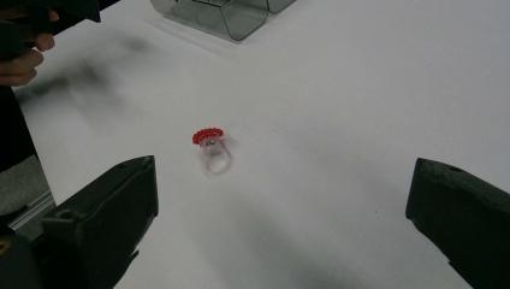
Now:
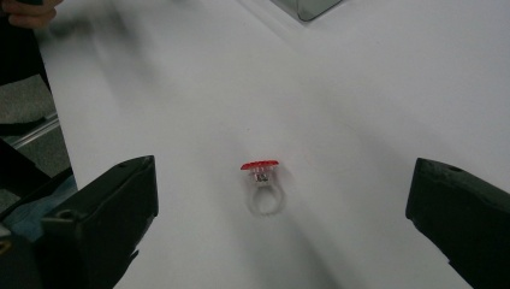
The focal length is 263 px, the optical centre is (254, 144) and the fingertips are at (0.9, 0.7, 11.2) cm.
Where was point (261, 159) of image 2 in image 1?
[207, 128]
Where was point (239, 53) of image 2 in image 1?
[189, 72]
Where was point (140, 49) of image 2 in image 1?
[110, 88]
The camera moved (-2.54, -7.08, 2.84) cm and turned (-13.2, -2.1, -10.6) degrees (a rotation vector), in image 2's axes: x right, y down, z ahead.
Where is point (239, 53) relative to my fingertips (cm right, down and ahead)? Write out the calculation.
Match in image 1: (189, 72)
Lens distortion: small
Without the rotation = (189, 72) rotated by (13.2, 2.1, 10.6) degrees = (215, -9)
Disparity in y = -9 − 53 = -62 px
Pixels from centre = -9 − 144 = -153 px
Depth = (focal length × move down − pixels from centre × move ahead) / disparity = (263 × (-7.08) − (-153) × 2.84) / (-62) = (-1862.04 − (-434.52)) / (-62) = -1427.52 / (-62) = 23.0 cm
Right of the camera = (x − centre x) × depth / focal length = (239 − 254) × 23.0 / 263 = -1.3 cm
Down from the camera = (y − centre y) × depth / focal length = (53 − 144) × 23.0 / 263 = -8.0 cm
Offset = (right, down, depth) − fingertips = (-1.3, -8.0, 23.0) − (0.9, 0.7, 11.2) = (-2.2, -8.7, 11.8) cm
Would the fingertips close on that exact spot? no
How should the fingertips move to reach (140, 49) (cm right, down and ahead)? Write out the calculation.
Match in image 1: (110, 88)
Lens distortion: small
Without the rotation = (110, 88) rotated by (13.2, 2.1, 10.6) degrees = (129, -5)
Disparity in y = -5 − 49 = -54 px
Pixels from centre = -5 − 144 = -149 px
Depth = (focal length × move down − pixels from centre × move ahead) / disparity = (263 × (-7.08) − (-149) × 2.84) / (-54) = (-1862.04 − (-423.16)) / (-54) = -1438.88 / (-54) = 26.6 cm
Right of the camera = (x − centre x) × depth / focal length = (140 − 254) × 26.6 / 263 = -11.5 cm
Down from the camera = (y − centre y) × depth / focal length = (49 − 144) × 26.6 / 263 = -9.6 cm
Offset = (right, down, depth) − fingertips = (-11.5, -9.6, 26.6) − (0.9, 0.7, 11.2) = (-12.4, -10.3, 15.4) cm
Would the fingertips close on that exact spot? no
